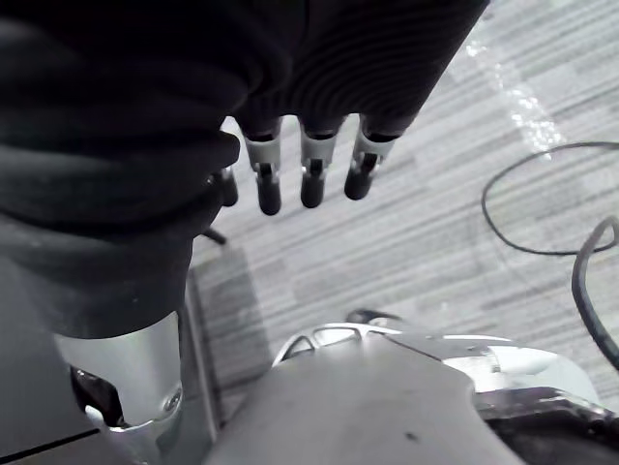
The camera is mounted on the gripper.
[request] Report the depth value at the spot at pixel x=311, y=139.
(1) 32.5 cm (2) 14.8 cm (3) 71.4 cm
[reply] (2)
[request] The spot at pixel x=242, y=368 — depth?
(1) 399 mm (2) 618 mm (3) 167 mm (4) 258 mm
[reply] (2)
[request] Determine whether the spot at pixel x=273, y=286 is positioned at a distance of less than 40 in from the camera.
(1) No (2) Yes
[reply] (2)
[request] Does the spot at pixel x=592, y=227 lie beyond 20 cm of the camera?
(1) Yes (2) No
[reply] (1)
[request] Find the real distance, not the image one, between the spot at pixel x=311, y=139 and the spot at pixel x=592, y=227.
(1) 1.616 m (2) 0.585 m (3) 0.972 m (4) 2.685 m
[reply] (2)
